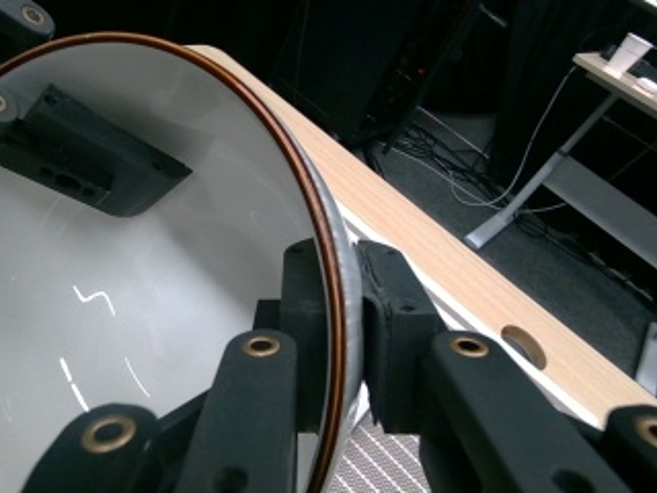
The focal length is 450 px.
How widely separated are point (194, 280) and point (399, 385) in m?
0.08

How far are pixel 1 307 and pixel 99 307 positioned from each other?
26 millimetres

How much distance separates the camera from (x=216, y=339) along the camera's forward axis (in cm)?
12.8

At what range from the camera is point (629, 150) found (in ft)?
5.62

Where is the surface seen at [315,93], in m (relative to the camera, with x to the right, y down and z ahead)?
(-0.055, -0.599, 1.747)

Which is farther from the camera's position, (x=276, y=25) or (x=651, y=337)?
(x=651, y=337)

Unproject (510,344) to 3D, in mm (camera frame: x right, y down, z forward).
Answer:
(171, 92, 432)

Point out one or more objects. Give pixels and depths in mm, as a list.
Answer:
- bowl (72, 309): 131 mm

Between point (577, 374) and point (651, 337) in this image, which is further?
point (651, 337)

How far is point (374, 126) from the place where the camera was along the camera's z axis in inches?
74.24

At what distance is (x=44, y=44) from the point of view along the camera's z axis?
0.346 feet

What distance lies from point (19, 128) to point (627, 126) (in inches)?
78.52

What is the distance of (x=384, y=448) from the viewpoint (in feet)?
0.97

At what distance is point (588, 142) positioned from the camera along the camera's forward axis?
5.779 ft

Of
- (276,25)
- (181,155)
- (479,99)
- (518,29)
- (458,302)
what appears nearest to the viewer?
(181,155)

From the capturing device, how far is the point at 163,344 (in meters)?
0.13

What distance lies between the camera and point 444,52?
1.55 meters

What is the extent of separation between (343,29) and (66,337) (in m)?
1.66
